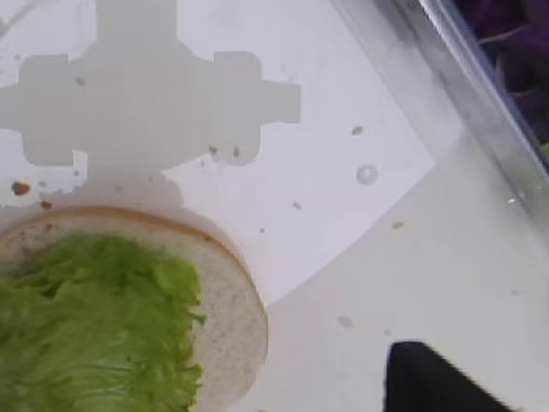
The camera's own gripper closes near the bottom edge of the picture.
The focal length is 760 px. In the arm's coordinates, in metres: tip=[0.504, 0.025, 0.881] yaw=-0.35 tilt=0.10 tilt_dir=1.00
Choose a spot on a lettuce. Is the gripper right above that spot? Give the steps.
Lettuce: at (80, 370)
Where the gripper would land: (164, 204)
Offset right in the image ~ -0.021 m
Offset up in the image ~ -0.032 m
Image right, in the arm's axes = (cos(yaw), sin(yaw)) = (cos(-0.35), sin(-0.35)) = (0.939, -0.343)
Image up, in the arm's axes = (-sin(yaw), cos(yaw)) = (0.343, 0.939)
Move = offset right * image right + offset up * image up = -0.021 * (0.939, -0.343) + (-0.032) * (0.343, 0.939) = (-0.031, -0.023) m
Target = tip + move = (0.504, 0.025) + (-0.031, -0.023) = (0.473, 0.002) m
Distance to move = sqrt((-0.031)**2 + (-0.023)**2) = 0.039 m
Lined up (within 0.02 m)? 0.039 >= 0.02, so no
